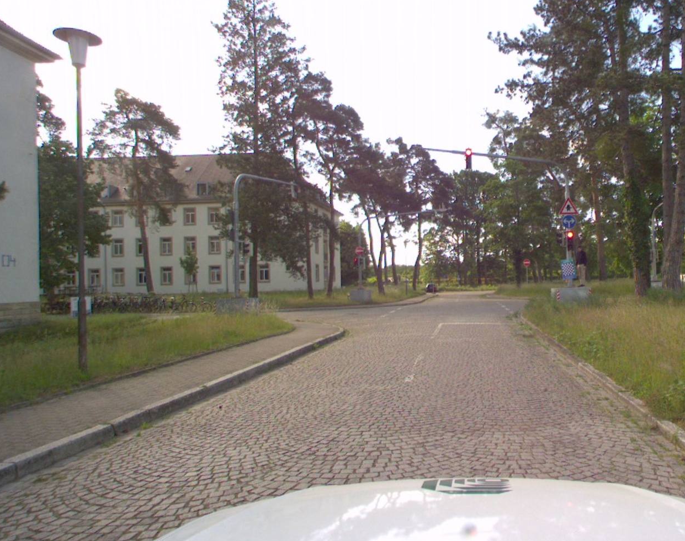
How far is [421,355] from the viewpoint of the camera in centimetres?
1074

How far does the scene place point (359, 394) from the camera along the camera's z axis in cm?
757

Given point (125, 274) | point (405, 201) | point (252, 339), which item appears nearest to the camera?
point (252, 339)

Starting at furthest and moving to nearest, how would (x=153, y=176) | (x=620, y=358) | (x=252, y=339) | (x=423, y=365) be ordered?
1. (x=153, y=176)
2. (x=252, y=339)
3. (x=423, y=365)
4. (x=620, y=358)

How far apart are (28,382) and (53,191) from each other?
34177 mm

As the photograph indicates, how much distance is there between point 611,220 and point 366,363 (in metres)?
37.7

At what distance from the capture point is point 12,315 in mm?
25716

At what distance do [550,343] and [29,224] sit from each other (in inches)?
925

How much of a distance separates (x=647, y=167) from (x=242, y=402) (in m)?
23.7

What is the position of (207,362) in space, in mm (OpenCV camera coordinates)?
(-2462, 1791, 11309)

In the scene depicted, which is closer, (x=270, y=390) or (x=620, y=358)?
(x=620, y=358)

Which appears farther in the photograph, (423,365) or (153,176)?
(153,176)

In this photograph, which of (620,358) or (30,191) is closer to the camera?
(620,358)

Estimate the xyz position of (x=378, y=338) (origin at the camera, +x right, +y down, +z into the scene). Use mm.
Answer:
(1162, 1922, 15339)

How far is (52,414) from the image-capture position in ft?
23.7

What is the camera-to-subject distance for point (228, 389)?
9307mm

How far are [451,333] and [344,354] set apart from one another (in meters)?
4.22

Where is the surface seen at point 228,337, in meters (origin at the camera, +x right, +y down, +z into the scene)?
(-2.70, 1.70, 14.65)

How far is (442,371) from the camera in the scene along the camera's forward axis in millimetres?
8949

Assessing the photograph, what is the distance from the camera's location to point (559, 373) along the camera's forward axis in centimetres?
857

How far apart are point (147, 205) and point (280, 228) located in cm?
3356

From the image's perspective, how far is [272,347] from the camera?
43.9 feet

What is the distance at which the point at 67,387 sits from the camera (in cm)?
865
